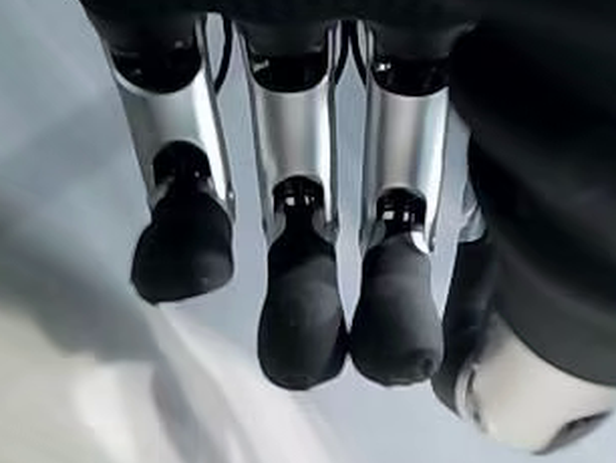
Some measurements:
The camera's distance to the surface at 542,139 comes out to 2.5 in.
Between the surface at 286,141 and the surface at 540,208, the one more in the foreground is the surface at 540,208.
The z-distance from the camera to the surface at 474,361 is 4.7 in.
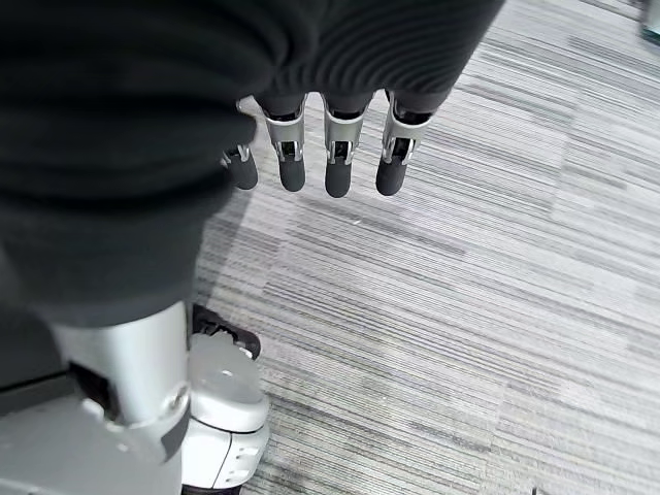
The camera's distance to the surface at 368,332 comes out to 22.5 in.
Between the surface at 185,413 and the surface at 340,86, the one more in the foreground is the surface at 340,86.
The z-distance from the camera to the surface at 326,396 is 21.9 in.
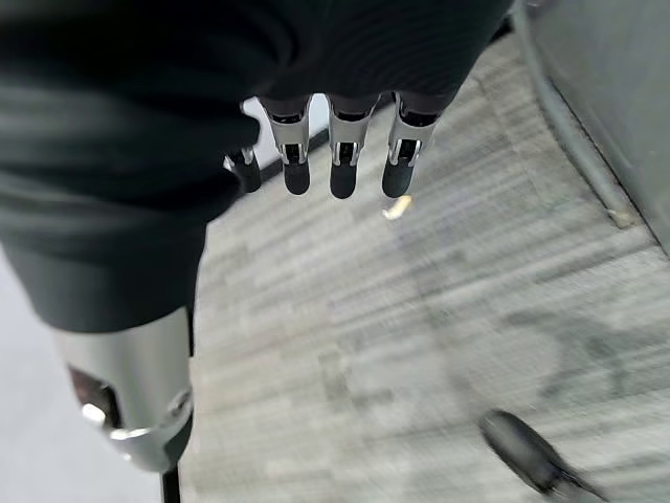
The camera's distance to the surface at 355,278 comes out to 28.3 in.
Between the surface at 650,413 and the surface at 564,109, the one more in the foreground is the surface at 650,413.
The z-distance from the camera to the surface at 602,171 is 21.2 in.
